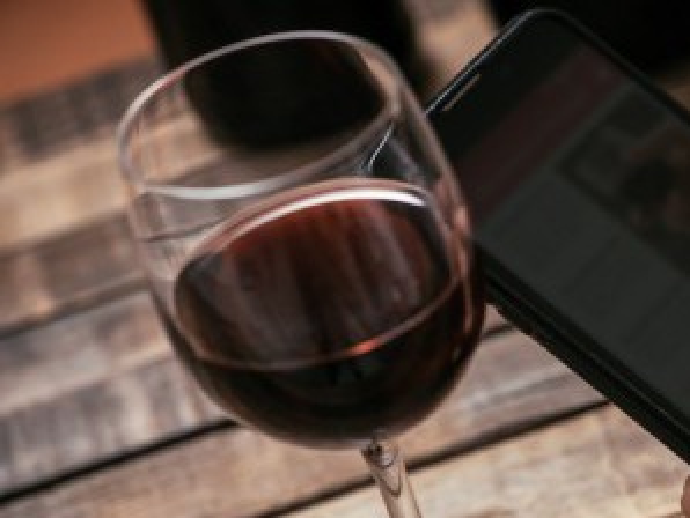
(1) Could you estimate how far the red wine at (329,313) is from the camera?
[A] 44 inches
[B] 22 inches
[C] 90 inches
[D] 184 inches
Solution: B
(2) nearer the camera? the surface at (448,253) or the smartphone
[A] the smartphone
[B] the surface at (448,253)
Solution: B
(3) Is the surface at (68,308) more than 70 inches from where the picture was taken?
[A] Yes
[B] No
Solution: B
(4) I'd like the distance from the camera to the surface at (380,375).
[A] 60 inches
[B] 13 inches
[C] 22 inches
[D] 36 inches
Solution: C
(5) So how far away from us is the surface at (684,389) in this picture?
[A] 26 inches
[B] 12 inches
Solution: A
